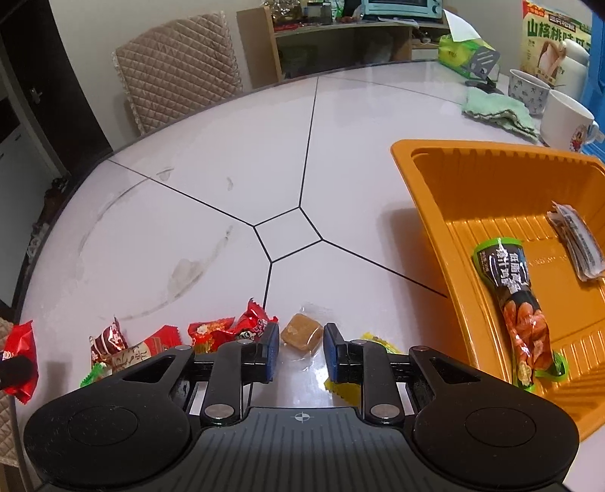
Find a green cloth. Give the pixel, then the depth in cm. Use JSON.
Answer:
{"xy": [499, 112], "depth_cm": 29.2}

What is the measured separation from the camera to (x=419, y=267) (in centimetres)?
20.0

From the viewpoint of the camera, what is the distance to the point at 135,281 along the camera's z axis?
228 mm

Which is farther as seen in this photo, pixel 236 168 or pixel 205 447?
pixel 236 168

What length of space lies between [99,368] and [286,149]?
29.5 centimetres

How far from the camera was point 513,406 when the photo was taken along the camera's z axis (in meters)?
0.048

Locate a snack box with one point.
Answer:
(552, 42)

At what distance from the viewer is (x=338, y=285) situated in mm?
201

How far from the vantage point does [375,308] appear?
0.613ft

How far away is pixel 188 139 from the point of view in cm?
37.5

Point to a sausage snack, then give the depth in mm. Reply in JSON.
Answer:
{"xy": [518, 303], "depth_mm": 142}

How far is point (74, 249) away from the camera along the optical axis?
0.898 ft

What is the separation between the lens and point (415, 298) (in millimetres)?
187

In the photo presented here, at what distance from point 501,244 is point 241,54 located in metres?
1.318

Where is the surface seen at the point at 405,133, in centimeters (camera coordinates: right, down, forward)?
(12.9, -16.0, 31.2)

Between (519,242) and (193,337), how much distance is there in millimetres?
246

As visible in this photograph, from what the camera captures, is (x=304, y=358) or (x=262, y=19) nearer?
(x=304, y=358)

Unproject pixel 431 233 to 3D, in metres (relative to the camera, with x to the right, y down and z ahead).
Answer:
(0.066, -0.014, 0.134)

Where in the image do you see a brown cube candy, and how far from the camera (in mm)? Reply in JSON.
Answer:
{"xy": [301, 335], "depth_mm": 162}

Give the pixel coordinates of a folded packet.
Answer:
[579,242]

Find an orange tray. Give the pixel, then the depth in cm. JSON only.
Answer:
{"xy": [427, 197], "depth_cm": 14.9}

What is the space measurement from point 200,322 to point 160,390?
143mm

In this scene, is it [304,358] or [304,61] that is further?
[304,61]
